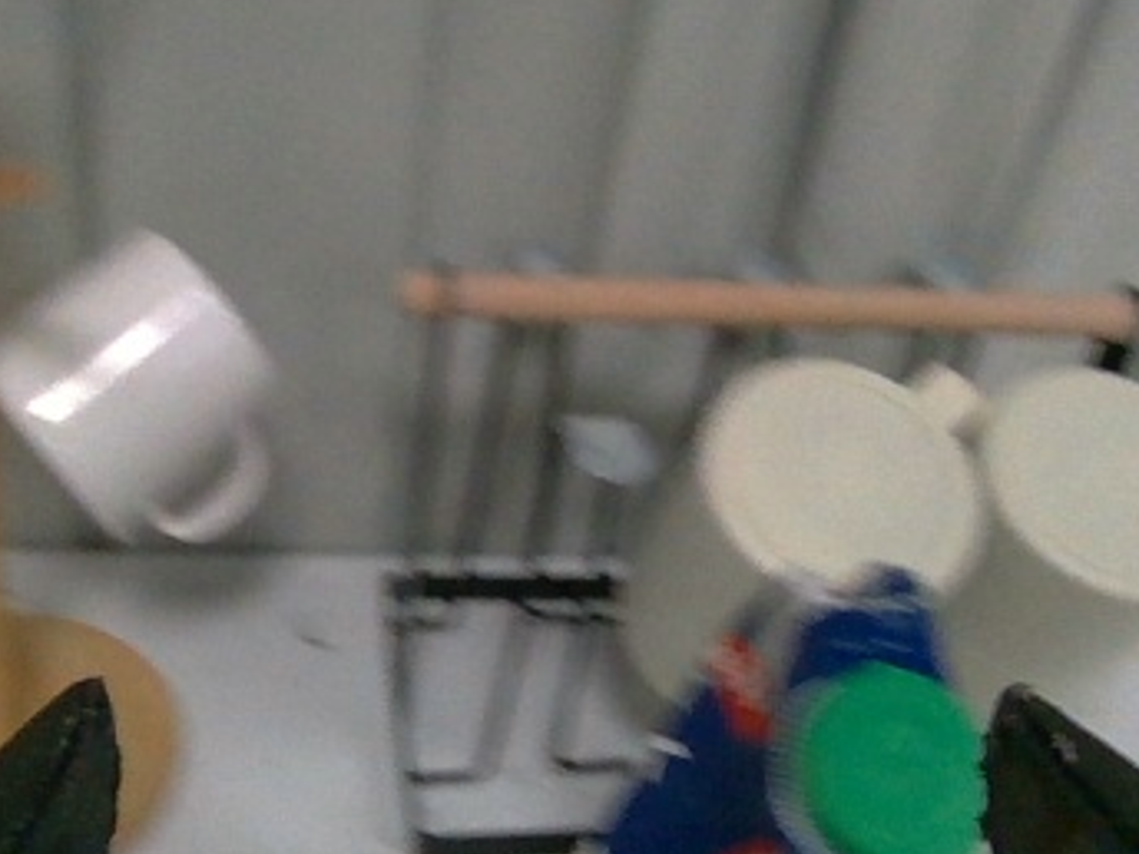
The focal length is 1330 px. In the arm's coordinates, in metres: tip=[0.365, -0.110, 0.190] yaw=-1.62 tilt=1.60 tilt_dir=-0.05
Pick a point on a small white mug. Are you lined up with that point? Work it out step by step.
Small white mug: at (134, 379)
Where the gripper would land if lowered vertically: below the picture
Offset right in the picture ≈ -0.069 m
Offset up in the picture ≈ 0.246 m
Picture right, in the arm's axes = (cos(yaw), sin(yaw)) = (cos(-1.62), sin(-1.62)) = (-0.049, -0.999)
Picture up, in the arm's axes = (-sin(yaw), cos(yaw)) = (0.999, -0.049)
Move = offset right × picture right + offset up × picture up = -0.069 × (-0.049, -0.999) + 0.246 × (0.999, -0.049) = (0.249, 0.057) m
New position = tip + move = (0.365, -0.110) + (0.249, 0.057) = (0.614, -0.053) m
Length of the move = √(0.249² + 0.057²) = 0.255 m
Lined up (within 0.02 m)? 0.255 ≥ 0.02, so no
